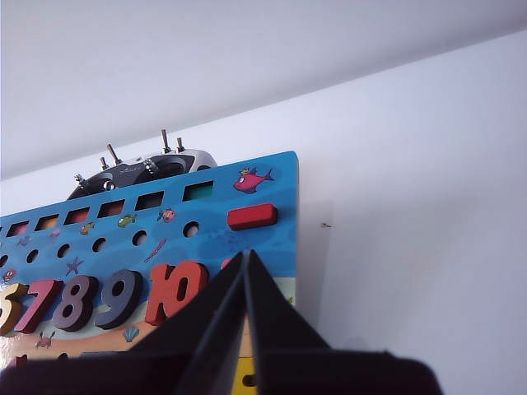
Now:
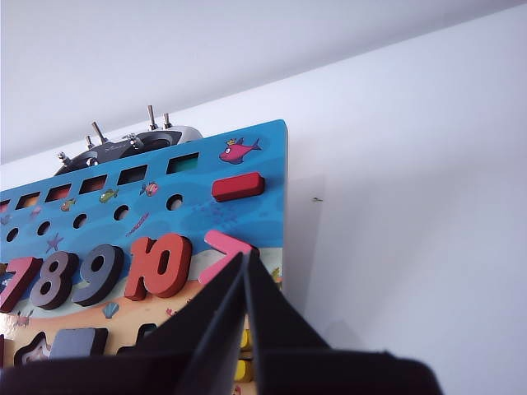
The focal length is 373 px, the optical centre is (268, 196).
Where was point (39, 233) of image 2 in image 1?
[59, 255]
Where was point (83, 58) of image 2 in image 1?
[95, 77]
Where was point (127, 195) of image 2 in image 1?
[145, 220]
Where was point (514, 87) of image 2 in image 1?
[514, 117]
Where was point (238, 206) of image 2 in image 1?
[252, 236]
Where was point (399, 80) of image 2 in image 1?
[403, 105]
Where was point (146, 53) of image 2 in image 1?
[156, 73]
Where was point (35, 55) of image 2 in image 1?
[48, 74]
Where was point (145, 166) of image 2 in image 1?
[161, 192]
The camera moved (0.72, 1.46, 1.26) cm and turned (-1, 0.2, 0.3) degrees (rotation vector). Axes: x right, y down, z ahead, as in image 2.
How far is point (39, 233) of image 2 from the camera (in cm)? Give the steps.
Same point in image 1: (59, 255)
Lens distortion: small
Corrected for the turn = (59, 255) rotated by (1, -0.2, -0.3) degrees = (58, 250)
Parallax in x = 58 - 39 = 19 px
Pixels from centre = 58 - 268 = -210 px
Depth = (focal length × move right - pixels from centre × move ahead) / parallax = (373 × 0.72 - (-210) × 1.26) / 19 = (268.56 - (-264.6)) / 19 = 533.16 / 19 = 28.1 cm
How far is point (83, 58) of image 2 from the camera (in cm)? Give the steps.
Same point in image 1: (95, 77)
Lens distortion: small
Corrected for the turn = (95, 77) rotated by (1, -0.2, -0.3) degrees = (92, 71)
Parallax in y = 71 - 58 = 13 px
Pixels from centre = 71 - 196 = -125 px
Depth = (focal length × move down - pixels from centre × move ahead) / parallax = (373 × 1.46 - (-125) × 1.26) / 13 = (544.58 - (-157.5)) / 13 = 702.08 / 13 = 54.0 cm
